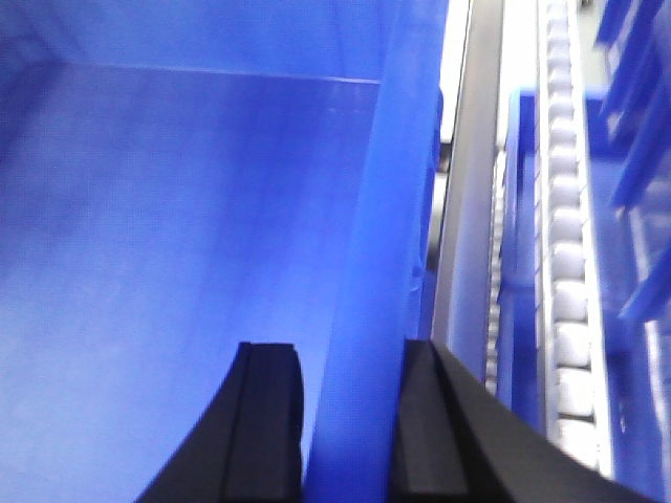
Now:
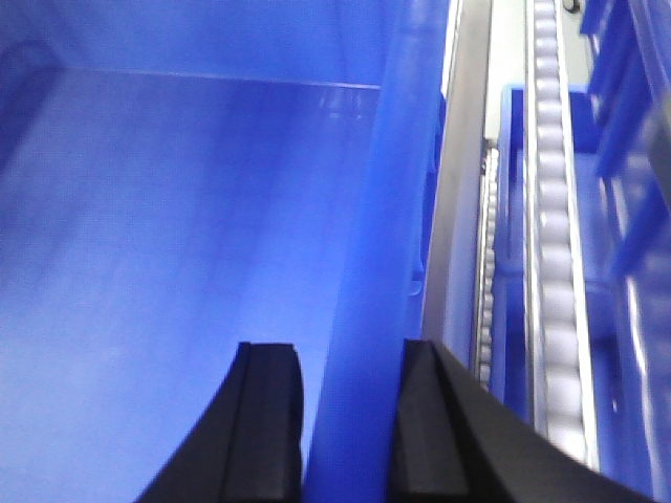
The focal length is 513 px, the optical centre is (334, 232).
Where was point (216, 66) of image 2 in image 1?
[216, 63]
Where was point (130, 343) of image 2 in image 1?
[129, 342]
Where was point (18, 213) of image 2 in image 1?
[17, 211]
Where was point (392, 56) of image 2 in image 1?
[393, 50]
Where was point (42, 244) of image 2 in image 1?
[41, 243]
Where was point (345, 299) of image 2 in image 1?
[345, 299]
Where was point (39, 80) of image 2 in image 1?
[38, 77]
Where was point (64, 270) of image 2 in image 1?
[63, 269]
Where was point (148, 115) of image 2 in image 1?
[147, 112]
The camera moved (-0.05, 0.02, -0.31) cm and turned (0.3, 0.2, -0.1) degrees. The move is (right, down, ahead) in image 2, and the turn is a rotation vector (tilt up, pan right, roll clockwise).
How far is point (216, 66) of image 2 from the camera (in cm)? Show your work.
In image 1: (216, 63)
Lens distortion: small
Corrected for the turn = (216, 63) rotated by (-0.3, -0.2, 0.1) degrees = (215, 66)
Shift in x = 215 - 216 = -1 px, too small to triangulate
Depth ~ 35.9 cm
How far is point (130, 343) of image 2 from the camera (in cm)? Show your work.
In image 1: (129, 342)
Lens distortion: small
Corrected for the turn = (129, 342) rotated by (-0.3, -0.2, 0.1) degrees = (126, 345)
Shift in x = 126 - 130 = -4 px, too small to triangulate
Depth ~ 26.9 cm
